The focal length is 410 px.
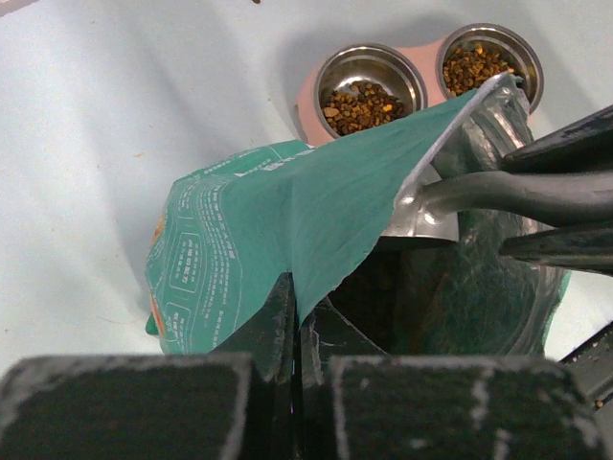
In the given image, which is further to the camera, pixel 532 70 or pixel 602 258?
pixel 532 70

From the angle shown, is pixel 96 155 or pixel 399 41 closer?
pixel 96 155

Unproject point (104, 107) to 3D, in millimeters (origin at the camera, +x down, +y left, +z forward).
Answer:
(-145, 240, 486)

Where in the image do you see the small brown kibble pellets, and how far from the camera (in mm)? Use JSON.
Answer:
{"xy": [363, 101], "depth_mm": 502}

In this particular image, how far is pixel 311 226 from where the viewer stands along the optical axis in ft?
0.41

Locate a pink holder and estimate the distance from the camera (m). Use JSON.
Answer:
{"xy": [306, 96], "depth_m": 0.474}

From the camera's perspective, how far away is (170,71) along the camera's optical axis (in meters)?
0.50

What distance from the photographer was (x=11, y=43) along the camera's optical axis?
0.49m

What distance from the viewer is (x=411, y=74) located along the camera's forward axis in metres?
0.48

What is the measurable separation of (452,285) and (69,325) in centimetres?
41.9

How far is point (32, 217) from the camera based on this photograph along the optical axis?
1.498 feet

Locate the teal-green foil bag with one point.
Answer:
[280,220]

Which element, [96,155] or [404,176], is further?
[96,155]

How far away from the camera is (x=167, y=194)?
0.48 m

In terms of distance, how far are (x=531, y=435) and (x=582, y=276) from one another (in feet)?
1.93

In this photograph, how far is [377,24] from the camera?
1.784ft

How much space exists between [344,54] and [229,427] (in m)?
0.49

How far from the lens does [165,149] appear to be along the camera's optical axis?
1.593 ft

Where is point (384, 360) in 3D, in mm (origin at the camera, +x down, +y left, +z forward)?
(11, -6, 34)

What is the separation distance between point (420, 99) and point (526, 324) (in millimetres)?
364
